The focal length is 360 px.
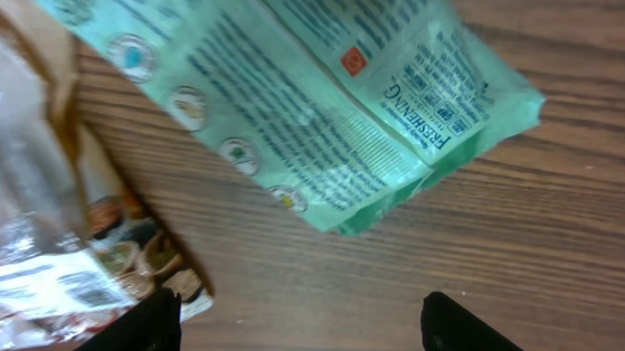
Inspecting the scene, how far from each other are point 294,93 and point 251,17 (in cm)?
2.0

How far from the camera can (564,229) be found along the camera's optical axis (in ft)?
0.454

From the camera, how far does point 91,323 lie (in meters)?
0.173

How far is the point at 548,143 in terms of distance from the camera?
0.120 meters

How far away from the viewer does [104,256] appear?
0.439ft

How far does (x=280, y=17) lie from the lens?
0.083 meters

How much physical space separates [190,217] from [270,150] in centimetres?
7.0

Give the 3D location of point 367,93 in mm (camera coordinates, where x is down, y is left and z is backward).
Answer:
(-20, -13, -87)

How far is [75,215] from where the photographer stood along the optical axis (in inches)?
4.94

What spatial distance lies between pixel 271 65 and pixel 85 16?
49mm

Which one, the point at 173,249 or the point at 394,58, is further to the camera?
the point at 173,249

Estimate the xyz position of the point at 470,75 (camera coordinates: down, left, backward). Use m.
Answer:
(-0.023, -0.036, -0.082)

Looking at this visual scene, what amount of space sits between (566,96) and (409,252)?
7.9cm

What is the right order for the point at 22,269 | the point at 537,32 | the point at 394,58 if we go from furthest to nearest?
the point at 22,269 → the point at 537,32 → the point at 394,58

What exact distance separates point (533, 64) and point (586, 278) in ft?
0.327

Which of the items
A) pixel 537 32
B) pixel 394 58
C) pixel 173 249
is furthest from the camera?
pixel 173 249

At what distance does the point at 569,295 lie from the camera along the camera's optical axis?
0.156 metres

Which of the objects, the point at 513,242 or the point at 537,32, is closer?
the point at 537,32

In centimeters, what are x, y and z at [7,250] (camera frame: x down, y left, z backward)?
(2.7, 10.8, -12.6)

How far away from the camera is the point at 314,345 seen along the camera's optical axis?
0.193 metres

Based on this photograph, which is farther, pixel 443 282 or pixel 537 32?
pixel 443 282

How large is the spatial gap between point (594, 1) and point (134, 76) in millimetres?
126

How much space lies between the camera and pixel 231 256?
6.39 inches
